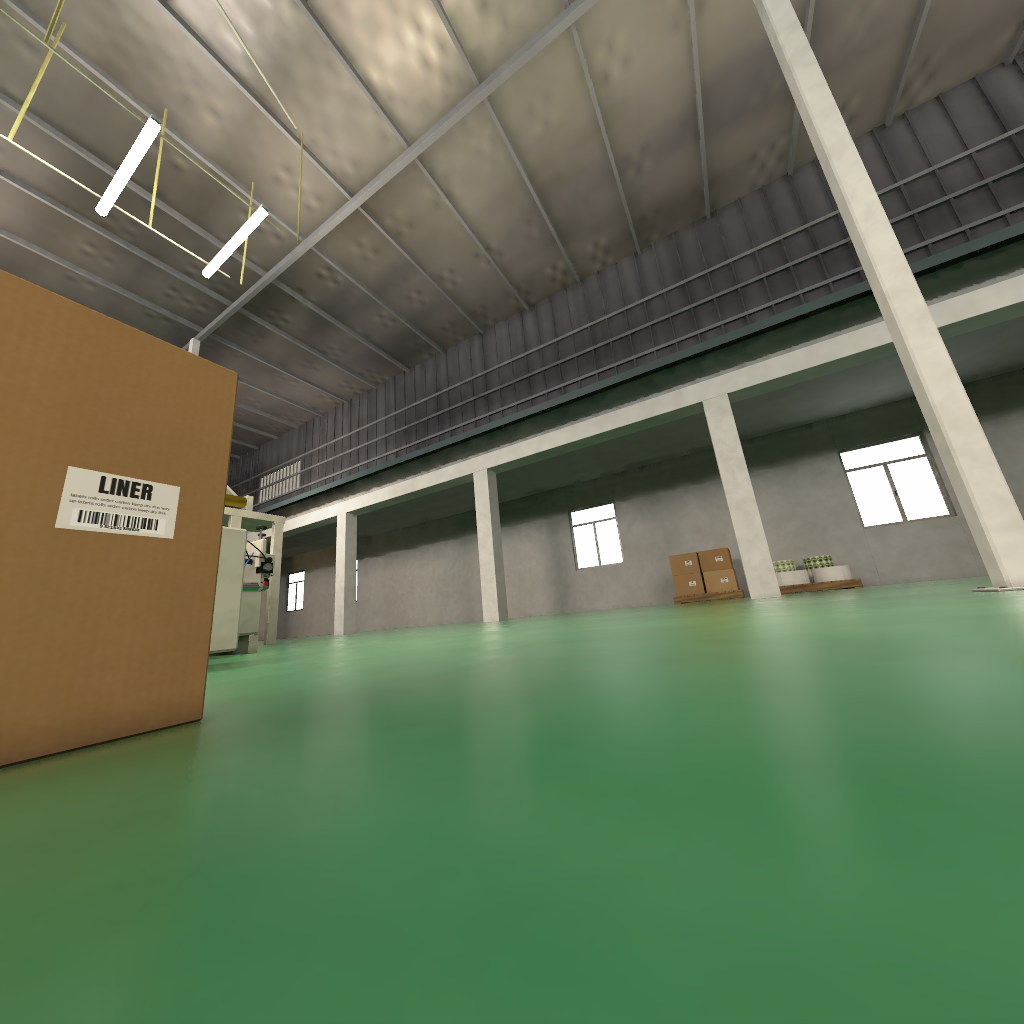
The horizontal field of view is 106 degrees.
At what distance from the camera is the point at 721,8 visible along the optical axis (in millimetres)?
3742

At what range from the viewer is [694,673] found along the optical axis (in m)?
0.480

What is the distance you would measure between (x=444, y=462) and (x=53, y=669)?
7.288m

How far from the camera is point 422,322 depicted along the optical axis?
729.9 centimetres

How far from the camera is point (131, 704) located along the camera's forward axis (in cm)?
42.7

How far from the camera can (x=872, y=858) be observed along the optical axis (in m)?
0.132

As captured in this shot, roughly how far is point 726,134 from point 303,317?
6.896 meters

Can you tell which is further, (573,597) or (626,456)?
(573,597)

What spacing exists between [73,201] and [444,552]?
27.778 feet

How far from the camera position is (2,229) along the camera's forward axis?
16.570ft

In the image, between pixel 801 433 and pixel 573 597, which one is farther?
pixel 573 597

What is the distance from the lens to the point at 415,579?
10924 millimetres

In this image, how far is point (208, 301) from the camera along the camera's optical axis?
6.415m

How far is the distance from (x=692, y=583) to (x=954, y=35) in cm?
687.4

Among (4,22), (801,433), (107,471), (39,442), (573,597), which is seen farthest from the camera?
(573,597)

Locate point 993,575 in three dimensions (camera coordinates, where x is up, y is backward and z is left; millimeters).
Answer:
(-271, -1635, -2056)

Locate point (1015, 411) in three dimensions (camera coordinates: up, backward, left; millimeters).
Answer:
(1478, -5629, -7403)

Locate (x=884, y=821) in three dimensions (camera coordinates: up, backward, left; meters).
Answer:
(-0.123, -0.152, -0.148)

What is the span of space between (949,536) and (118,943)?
28.659ft

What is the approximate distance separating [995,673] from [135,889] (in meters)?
0.624

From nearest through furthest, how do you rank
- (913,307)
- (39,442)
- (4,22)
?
(39,442) < (913,307) < (4,22)

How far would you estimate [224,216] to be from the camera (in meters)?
5.156
